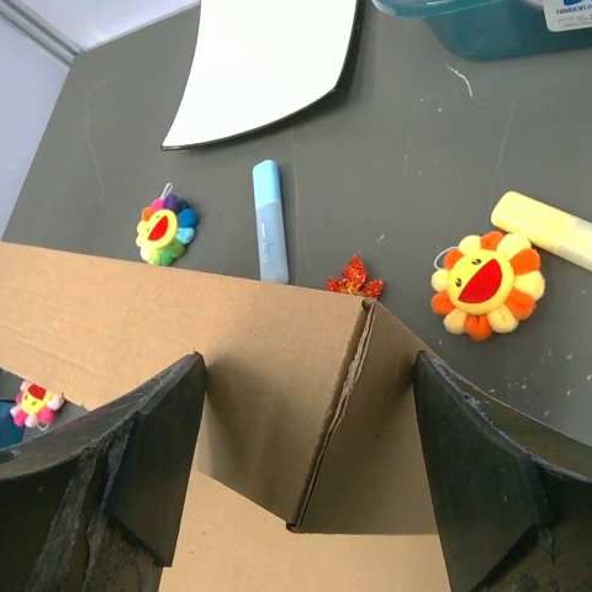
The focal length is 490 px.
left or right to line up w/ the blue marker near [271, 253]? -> left
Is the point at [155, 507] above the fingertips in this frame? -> no
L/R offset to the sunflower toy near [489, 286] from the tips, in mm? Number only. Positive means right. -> 98
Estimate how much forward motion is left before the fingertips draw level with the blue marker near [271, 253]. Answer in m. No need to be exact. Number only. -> 0.19
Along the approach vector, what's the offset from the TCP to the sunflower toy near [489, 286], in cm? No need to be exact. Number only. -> 10
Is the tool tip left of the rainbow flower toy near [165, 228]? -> no
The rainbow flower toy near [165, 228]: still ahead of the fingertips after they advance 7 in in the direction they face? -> yes
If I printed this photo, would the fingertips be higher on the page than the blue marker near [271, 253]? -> no
